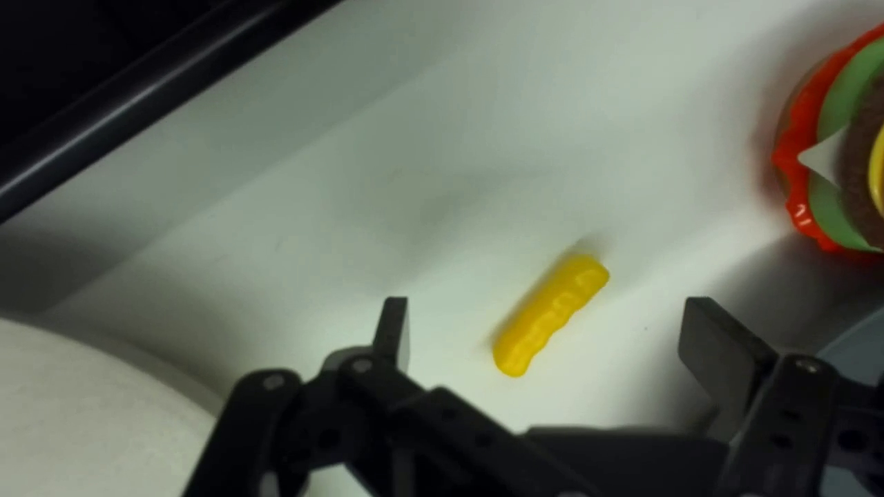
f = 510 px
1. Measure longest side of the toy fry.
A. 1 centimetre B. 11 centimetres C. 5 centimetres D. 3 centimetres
C. 5 centimetres
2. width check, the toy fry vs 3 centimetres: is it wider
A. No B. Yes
A. No
